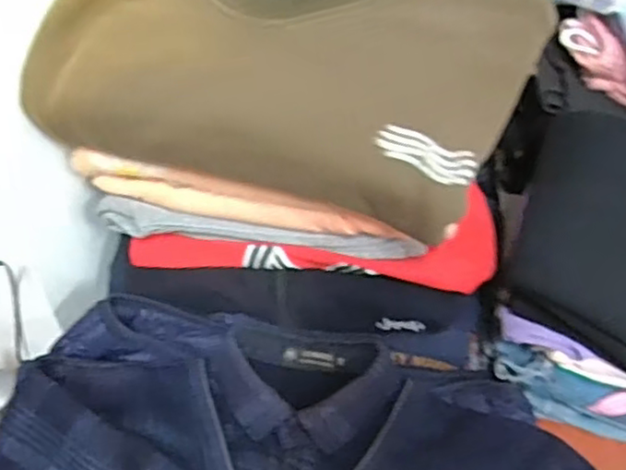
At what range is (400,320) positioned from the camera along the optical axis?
0.612 m

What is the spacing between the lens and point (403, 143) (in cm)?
47.8

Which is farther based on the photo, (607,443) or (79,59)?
(607,443)

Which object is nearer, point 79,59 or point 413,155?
point 413,155

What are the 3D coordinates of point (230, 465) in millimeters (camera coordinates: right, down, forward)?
(-68, 192, 553)

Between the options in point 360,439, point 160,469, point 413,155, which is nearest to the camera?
point 413,155

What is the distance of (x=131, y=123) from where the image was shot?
52.8cm

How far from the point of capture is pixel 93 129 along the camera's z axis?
21.01 inches

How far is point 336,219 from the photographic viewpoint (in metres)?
0.569

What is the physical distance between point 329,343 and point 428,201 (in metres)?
0.204

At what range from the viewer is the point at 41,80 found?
0.527 m

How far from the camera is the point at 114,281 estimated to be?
2.240ft

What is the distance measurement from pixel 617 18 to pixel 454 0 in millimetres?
193

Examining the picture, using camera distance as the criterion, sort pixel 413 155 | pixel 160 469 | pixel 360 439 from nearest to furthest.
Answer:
pixel 413 155 < pixel 160 469 < pixel 360 439

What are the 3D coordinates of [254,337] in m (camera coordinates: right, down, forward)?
(-0.057, 0.100, 0.652)

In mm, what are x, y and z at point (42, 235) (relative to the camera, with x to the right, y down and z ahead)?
(-311, 1, 754)

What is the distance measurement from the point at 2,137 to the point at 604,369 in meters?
0.631

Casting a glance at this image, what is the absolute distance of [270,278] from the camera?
62.9 centimetres

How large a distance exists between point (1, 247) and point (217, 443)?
0.369 metres

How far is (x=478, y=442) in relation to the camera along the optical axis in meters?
0.561

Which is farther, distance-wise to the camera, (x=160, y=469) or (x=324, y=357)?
(x=324, y=357)

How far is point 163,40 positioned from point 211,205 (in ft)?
0.493

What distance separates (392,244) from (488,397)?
0.164 metres
